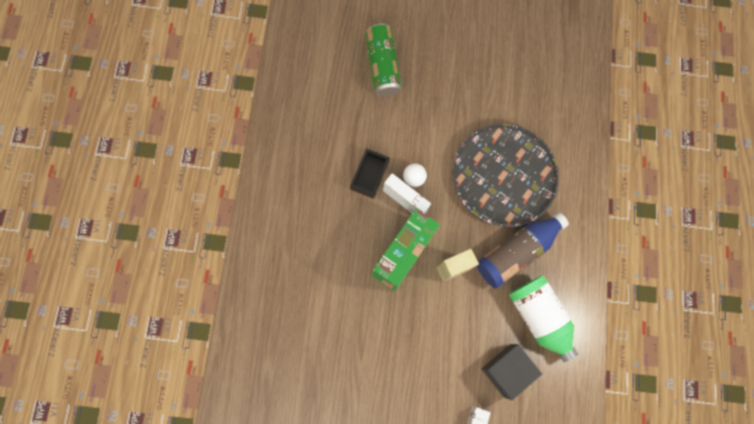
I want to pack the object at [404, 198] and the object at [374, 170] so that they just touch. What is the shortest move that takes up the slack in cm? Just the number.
1.0
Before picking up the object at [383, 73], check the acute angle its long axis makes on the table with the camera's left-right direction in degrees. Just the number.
82
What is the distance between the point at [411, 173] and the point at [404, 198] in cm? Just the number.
5.4
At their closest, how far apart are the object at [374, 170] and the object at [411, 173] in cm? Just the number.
3.3
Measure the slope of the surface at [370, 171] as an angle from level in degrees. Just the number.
0
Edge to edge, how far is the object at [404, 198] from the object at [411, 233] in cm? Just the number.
0.8
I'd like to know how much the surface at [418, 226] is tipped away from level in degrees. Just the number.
0
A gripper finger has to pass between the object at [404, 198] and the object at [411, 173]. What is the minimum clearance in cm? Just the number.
1.3
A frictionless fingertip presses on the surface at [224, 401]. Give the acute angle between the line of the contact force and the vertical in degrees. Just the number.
0
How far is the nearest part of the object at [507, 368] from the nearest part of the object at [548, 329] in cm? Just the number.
3.4
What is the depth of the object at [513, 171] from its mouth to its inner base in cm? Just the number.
1.8
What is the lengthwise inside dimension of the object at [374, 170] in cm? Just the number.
6.9
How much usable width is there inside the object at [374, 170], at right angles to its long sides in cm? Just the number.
3.8
